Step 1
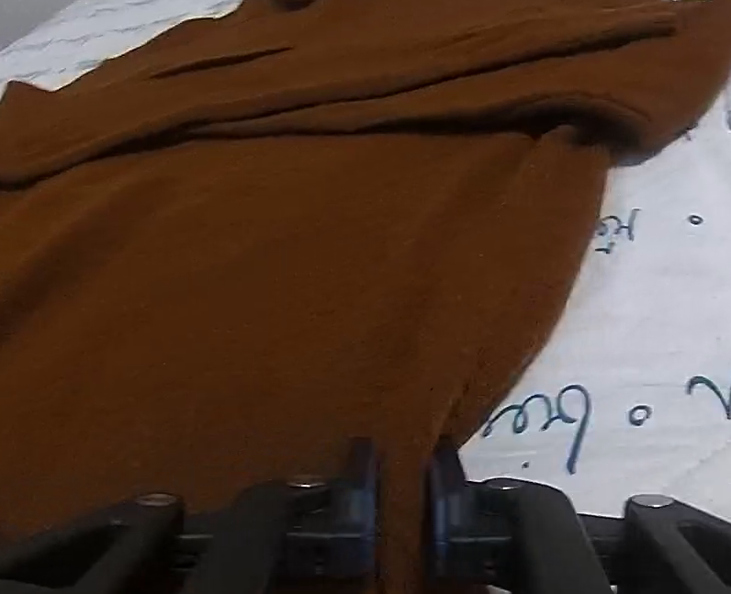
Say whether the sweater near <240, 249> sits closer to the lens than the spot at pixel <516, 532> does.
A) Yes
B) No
B
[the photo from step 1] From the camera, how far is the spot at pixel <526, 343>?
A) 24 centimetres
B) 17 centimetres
B
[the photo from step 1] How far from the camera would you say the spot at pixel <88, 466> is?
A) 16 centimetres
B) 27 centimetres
A
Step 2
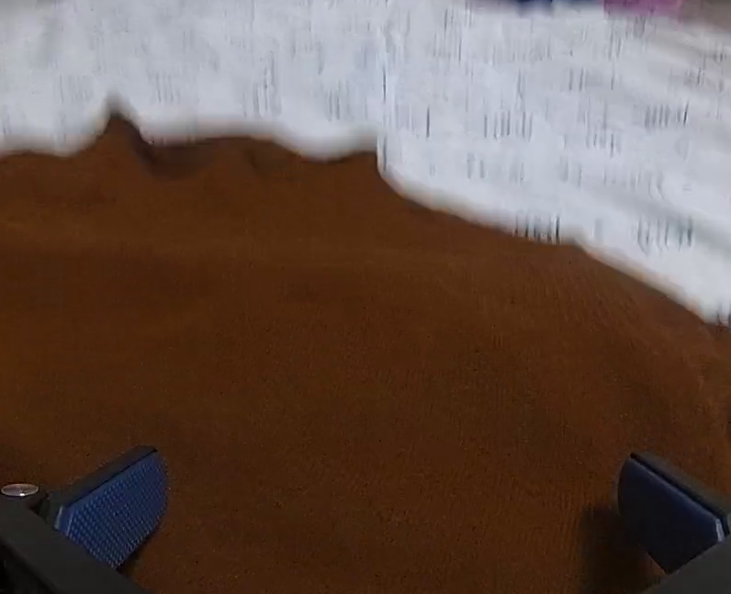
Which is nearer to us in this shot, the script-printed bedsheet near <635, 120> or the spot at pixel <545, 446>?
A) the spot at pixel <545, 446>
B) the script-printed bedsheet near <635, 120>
A
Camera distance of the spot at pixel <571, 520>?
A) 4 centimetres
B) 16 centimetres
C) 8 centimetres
B
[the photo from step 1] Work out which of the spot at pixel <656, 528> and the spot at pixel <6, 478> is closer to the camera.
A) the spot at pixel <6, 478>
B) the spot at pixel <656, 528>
B
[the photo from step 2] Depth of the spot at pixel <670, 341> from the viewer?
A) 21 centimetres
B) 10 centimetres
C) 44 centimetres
A
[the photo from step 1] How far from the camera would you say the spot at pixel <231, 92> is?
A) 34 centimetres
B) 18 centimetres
A
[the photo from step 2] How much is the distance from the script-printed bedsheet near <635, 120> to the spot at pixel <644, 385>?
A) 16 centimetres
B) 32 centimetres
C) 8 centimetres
B
